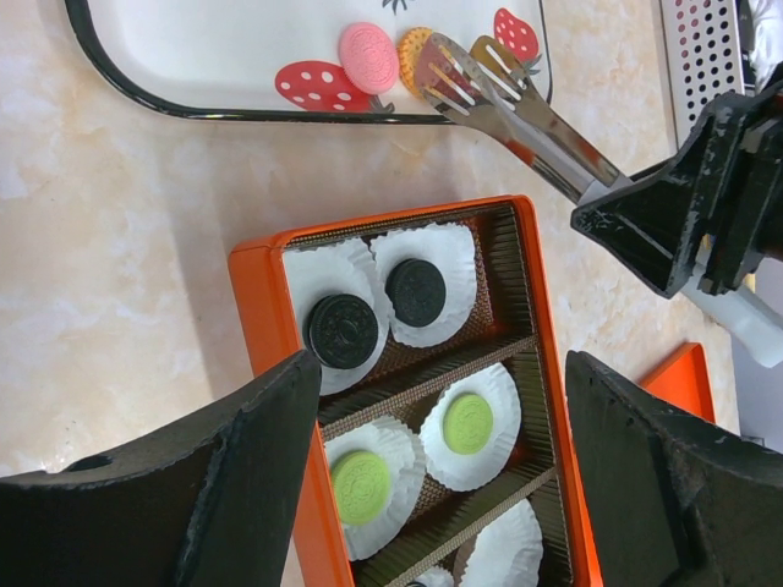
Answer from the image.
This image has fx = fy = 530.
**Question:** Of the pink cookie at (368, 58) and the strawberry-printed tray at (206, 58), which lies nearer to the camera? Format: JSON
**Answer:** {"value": "strawberry-printed tray"}

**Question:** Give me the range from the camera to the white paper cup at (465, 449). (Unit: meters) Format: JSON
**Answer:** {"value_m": 0.390}

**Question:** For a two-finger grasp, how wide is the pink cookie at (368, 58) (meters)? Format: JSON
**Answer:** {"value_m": 0.044}

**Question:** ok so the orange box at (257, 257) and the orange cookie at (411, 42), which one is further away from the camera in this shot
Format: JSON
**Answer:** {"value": "orange cookie"}

